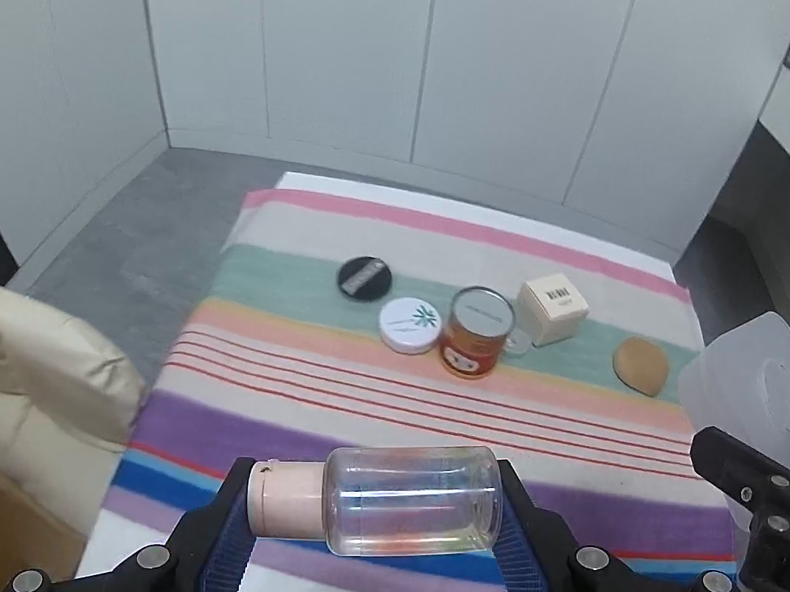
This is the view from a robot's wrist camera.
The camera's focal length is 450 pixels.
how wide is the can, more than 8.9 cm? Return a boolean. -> false
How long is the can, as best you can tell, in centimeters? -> 7.8 cm
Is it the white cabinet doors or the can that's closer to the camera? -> the can
